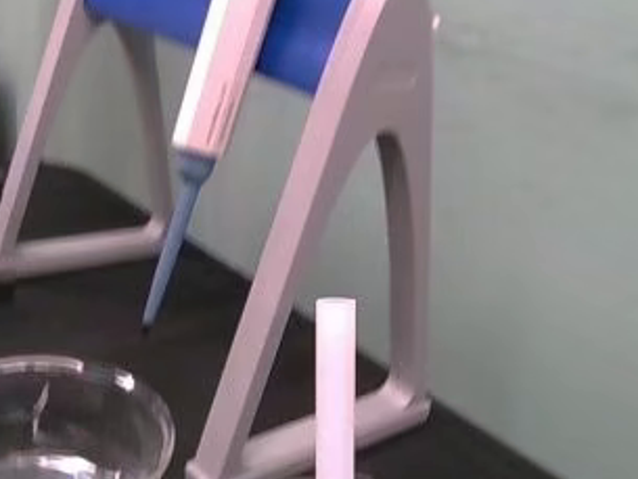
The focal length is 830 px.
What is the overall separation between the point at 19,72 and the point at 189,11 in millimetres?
1238

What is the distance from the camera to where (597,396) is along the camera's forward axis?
2.522 feet

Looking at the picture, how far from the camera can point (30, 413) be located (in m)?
0.31

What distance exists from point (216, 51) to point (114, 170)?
3.432 feet

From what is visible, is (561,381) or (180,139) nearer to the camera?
(180,139)

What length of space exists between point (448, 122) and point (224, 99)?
1.495 ft

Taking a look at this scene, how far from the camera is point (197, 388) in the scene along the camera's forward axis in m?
0.52

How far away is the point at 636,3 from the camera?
0.67m

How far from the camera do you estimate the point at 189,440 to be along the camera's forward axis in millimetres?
469

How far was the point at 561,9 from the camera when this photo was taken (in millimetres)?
720

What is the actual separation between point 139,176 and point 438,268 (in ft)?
2.10

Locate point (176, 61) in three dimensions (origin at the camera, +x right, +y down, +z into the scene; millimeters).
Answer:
(-203, -254, 1155)

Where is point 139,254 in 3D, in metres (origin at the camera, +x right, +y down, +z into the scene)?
(-0.150, 0.012, 0.680)

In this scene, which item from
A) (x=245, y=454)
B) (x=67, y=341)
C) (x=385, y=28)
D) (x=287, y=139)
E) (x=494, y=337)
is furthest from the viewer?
(x=287, y=139)

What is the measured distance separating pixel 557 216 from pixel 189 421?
0.42 m

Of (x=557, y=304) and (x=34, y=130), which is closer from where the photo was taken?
(x=34, y=130)

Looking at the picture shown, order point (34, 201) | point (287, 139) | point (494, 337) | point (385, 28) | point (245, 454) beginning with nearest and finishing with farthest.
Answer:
point (385, 28), point (245, 454), point (34, 201), point (494, 337), point (287, 139)

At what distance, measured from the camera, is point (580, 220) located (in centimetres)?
74.6

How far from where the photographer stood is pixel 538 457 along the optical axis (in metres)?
0.83

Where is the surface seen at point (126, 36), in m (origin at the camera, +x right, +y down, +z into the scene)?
(-0.144, -0.152, 0.604)

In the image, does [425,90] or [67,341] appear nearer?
[425,90]

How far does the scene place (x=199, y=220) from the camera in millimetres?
1204

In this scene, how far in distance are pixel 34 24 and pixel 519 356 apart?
3.688 feet
